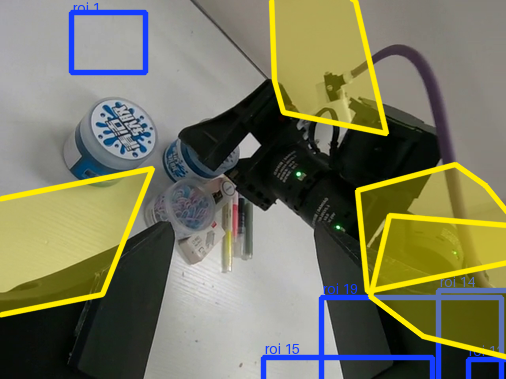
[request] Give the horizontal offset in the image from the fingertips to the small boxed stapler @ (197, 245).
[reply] left by 6.0cm
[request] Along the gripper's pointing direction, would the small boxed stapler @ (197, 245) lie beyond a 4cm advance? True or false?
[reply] true
